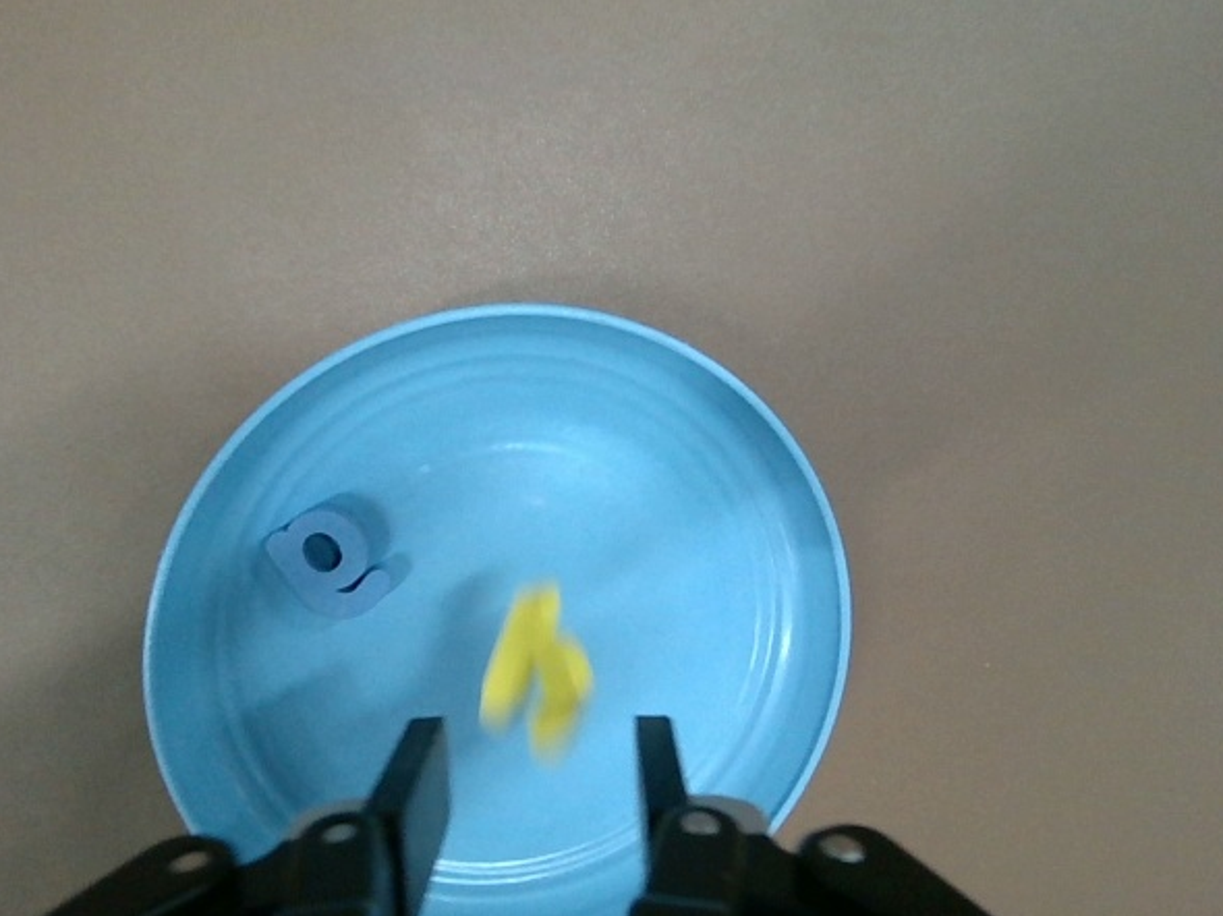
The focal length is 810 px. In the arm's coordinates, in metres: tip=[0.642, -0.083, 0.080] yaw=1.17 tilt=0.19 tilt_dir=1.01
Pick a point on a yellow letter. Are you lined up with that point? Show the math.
Yellow letter: at (548, 674)
Where the gripper would land: (505, 626)
Gap right in the image ~ 0.013 m
Gap up in the image ~ -0.015 m
Image right, in the arm's axes = (cos(yaw), sin(yaw)) = (cos(1.17), sin(1.17)) = (0.390, 0.921)
Image up, in the arm's axes = (-sin(yaw), cos(yaw)) = (-0.921, 0.390)
Move = gap right * image right + gap up * image up = 0.013 * (0.390, 0.921) + (-0.015) * (-0.921, 0.390) = (0.019, 0.006) m
Target = tip + move = (0.642, -0.083) + (0.019, 0.006) = (0.661, -0.077) m
Distance to move = sqrt(0.019**2 + 0.006**2) = 0.01992 m
Lined up (within 0.02 m)? 0.01992 < 0.02, so yes
